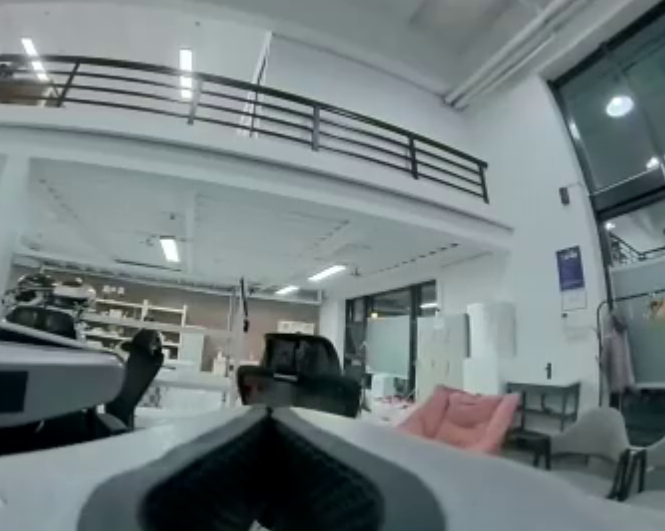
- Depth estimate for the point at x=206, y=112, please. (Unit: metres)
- 2.703 m
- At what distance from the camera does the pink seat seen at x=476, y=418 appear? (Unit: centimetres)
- 177.9 cm
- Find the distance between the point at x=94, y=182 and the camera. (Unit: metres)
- 2.742 m
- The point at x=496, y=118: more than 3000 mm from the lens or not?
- yes
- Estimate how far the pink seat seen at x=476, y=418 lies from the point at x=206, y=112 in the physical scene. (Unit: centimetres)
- 346.2 cm
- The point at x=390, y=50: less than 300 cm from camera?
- no
